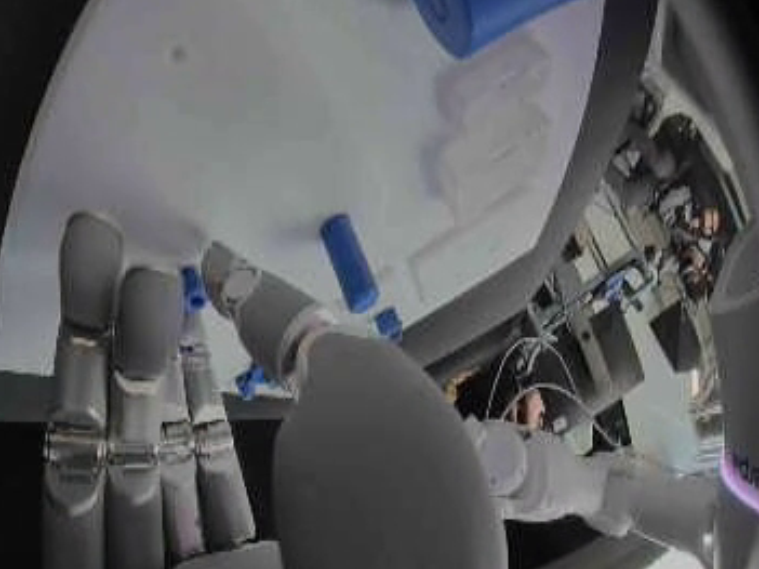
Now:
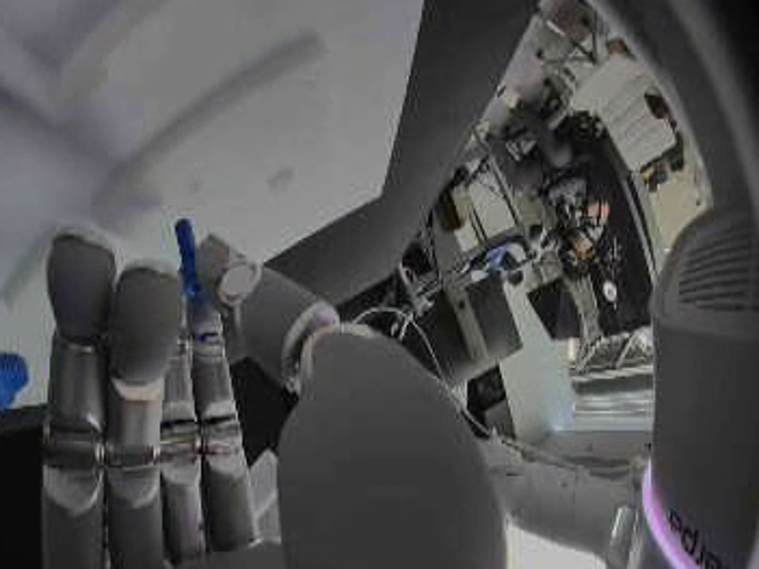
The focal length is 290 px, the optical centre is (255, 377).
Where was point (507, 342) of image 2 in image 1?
[629, 374]
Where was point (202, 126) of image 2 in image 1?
[476, 224]
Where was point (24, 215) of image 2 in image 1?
[389, 255]
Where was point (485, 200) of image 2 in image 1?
[601, 223]
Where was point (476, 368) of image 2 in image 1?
[602, 402]
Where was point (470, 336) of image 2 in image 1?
[595, 368]
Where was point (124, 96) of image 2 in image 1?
[457, 208]
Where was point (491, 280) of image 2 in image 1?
[613, 309]
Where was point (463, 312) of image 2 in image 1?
[588, 344]
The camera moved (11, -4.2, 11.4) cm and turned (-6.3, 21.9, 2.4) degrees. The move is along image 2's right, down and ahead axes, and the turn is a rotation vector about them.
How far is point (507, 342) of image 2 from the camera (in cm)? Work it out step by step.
In image 1: (629, 374)
Lens distortion: too large to triangulate
Estimated depth ≈ 95.2 cm
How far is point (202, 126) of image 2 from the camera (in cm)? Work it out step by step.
In image 1: (476, 224)
Lens distortion: too large to triangulate
Estimated depth ≈ 9.5 cm
